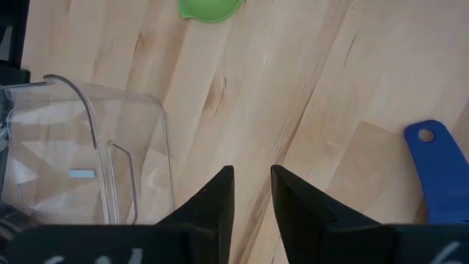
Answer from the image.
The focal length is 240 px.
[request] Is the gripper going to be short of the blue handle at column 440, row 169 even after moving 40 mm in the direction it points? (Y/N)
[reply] Y
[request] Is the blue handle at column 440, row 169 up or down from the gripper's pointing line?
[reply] down
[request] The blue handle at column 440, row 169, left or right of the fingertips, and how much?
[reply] 15.2 cm to the right
